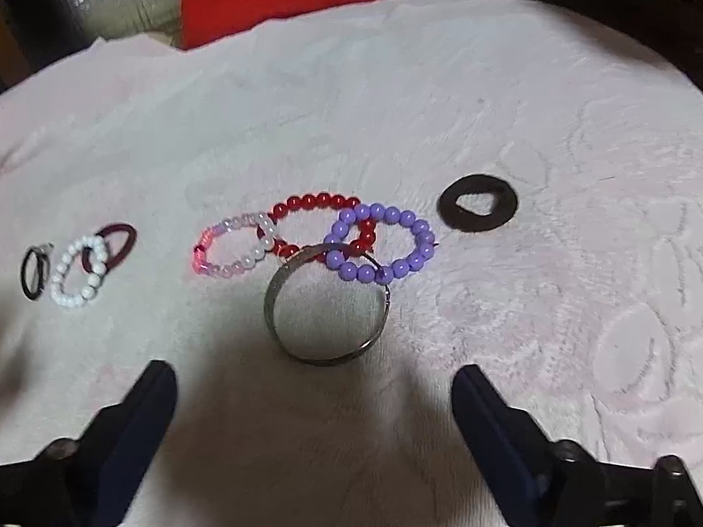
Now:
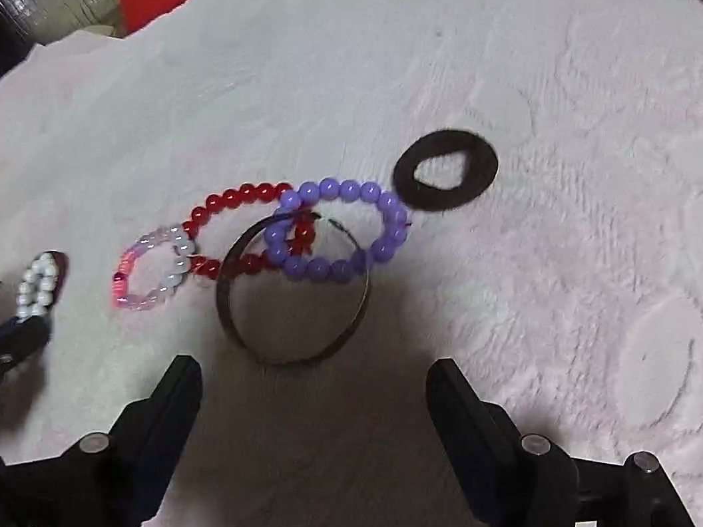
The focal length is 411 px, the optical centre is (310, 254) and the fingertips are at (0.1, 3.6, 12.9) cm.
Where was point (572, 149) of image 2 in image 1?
[573, 200]
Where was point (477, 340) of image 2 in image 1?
[496, 320]
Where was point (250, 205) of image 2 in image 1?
[323, 209]
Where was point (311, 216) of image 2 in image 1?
[372, 225]
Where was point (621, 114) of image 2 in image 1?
[614, 178]
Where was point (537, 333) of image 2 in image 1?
[539, 319]
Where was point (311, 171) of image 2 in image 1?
[374, 191]
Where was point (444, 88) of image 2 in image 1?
[481, 144]
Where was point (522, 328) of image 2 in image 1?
[528, 315]
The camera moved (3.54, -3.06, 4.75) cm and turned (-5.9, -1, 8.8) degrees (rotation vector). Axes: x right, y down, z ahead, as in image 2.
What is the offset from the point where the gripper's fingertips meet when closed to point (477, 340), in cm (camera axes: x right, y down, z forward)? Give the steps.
Match in image 1: (496, 320)
Lens distortion: large, but it mostly cancels out here
Corrected for the turn = (496, 320) rotated by (5.9, 1, -8.8) degrees = (508, 248)
Disparity in y = 248 - 340 = -92 px
Pixels from centre = 248 - 254 = -6 px
Depth = (focal length · move down - pixels from centre · move ahead) / disparity = (411 · (-3.06) - (-6) · 4.75) / (-92) = (-1257.66 - (-28.5)) / (-92) = -1229.16 / (-92) = 13.4 cm
Right of the camera ≈ 5.9 cm
Down from the camera ≈ 3.0 cm
From the fingertips = (right, down, depth) - fingertips = (5.9, 3.0, 13.4) - (0.1, 3.6, 12.9) = (5.8, -0.6, 0.5) cm
Would closing now pinch that exact spot? no
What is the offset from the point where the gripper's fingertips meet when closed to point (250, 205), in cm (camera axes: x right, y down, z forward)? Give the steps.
Match in image 1: (323, 209)
Lens distortion: small
Corrected for the turn = (323, 209) rotated by (5.9, 1, -8.8) degrees = (320, 164)
Disparity in x = 320 - 250 = 70 px
Pixels from centre = 320 - 310 = 10 px
Depth = (focal length · move right - pixels from centre · move ahead) / disparity = (411 · 3.54 - 10 · 4.75) / 70 = (1454.94 - 47.5) / 70 = 1407.44 / 70 = 20.1 cm
Right of the camera = (x - centre x) · depth / focal length = (250 - 310) · 20.1 / 411 = -2.9 cm
Down from the camera = (y - centre y) · depth / focal length = (205 - 254) · 20.1 / 411 = -2.4 cm
From the fingertips = (right, down, depth) - fingertips = (-2.9, -2.4, 20.1) - (0.1, 3.6, 12.9) = (-3.0, -6.0, 7.2) cm
Would closing now pinch that exact spot? no
